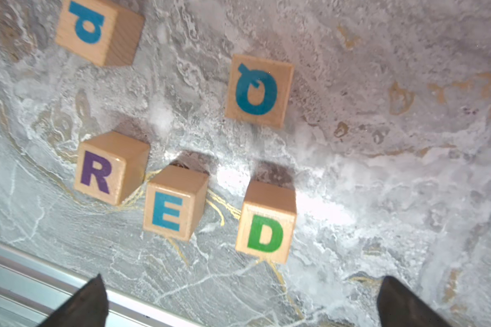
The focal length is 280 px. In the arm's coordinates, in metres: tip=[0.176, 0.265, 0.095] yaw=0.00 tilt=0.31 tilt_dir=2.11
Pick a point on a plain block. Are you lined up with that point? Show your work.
Plain block: pixel (176, 193)
Spot straight below the gripper: (256, 214)
Error right in the picture ~ -0.045 m
Error up in the picture ~ 0.009 m
Picture right, in the arm's axes = (cos(yaw), sin(yaw)) = (cos(0.00), sin(0.00)) = (1.000, 0.000)
Picture up, in the arm's axes = (-sin(yaw), cos(yaw)) = (0.000, 1.000)
Move = error right * picture right + error up * picture up = -0.045 * (1.000, 0.000) + 0.009 * (0.000, 1.000) = (-0.045, 0.009) m
Goal = tip + move = (0.176, 0.265) + (-0.045, 0.009) = (0.131, 0.274) m
Distance to move = sqrt((-0.045)**2 + 0.009**2) = 0.046 m
Lined up (within 0.02 m)? 0.046 >= 0.02, so no
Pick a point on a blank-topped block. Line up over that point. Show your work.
Blank-topped block: pixel (267, 224)
Spot straight below the gripper: (256, 214)
Error right in the picture ~ 0.006 m
Error up in the picture ~ -0.005 m
Picture right, in the arm's axes = (cos(yaw), sin(yaw)) = (cos(0.00), sin(0.00)) = (1.000, 0.000)
Picture up, in the arm's axes = (-sin(yaw), cos(yaw)) = (0.000, 1.000)
Move = error right * picture right + error up * picture up = 0.006 * (1.000, 0.000) + (-0.005) * (0.000, 1.000) = (0.006, -0.005) m
Goal = tip + move = (0.176, 0.265) + (0.006, -0.005) = (0.182, 0.260) m
Distance to move = sqrt(0.006**2 + (-0.005)**2) = 0.008 m
Lined up before moving (within 0.02 m)? 0.008 < 0.02, so yes
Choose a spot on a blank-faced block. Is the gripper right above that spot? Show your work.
Blank-faced block: pixel (113, 157)
Spot straight below the gripper: (256, 214)
Error right in the picture ~ -0.082 m
Error up in the picture ~ 0.027 m
Picture right, in the arm's axes = (cos(yaw), sin(yaw)) = (cos(0.00), sin(0.00)) = (1.000, 0.000)
Picture up, in the arm's axes = (-sin(yaw), cos(yaw)) = (0.000, 1.000)
Move = error right * picture right + error up * picture up = -0.082 * (1.000, 0.000) + 0.027 * (0.000, 1.000) = (-0.082, 0.027) m
Goal = tip + move = (0.176, 0.265) + (-0.082, 0.027) = (0.094, 0.292) m
Distance to move = sqrt((-0.082)**2 + 0.027**2) = 0.086 m
Lined up (within 0.02 m)? 0.086 >= 0.02, so no
